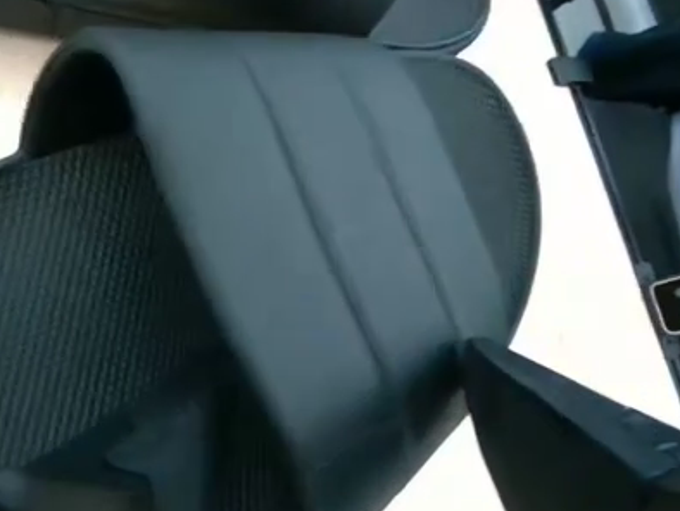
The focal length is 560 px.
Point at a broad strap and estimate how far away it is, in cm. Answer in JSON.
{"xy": [282, 121], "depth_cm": 9.7}
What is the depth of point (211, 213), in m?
0.086
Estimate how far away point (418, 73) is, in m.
0.131
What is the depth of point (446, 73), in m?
0.139
